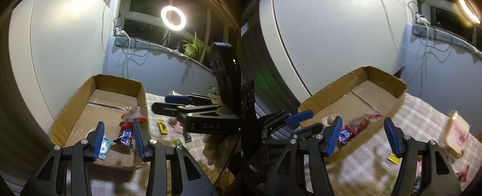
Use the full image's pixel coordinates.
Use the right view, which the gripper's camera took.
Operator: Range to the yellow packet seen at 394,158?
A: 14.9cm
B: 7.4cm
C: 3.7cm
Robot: A
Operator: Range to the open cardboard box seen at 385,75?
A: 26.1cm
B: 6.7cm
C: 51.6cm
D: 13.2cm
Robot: A
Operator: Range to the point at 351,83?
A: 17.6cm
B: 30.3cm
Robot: B
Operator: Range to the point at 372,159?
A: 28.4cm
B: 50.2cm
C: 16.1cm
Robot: C
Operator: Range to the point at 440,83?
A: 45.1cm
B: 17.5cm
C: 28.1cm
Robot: A
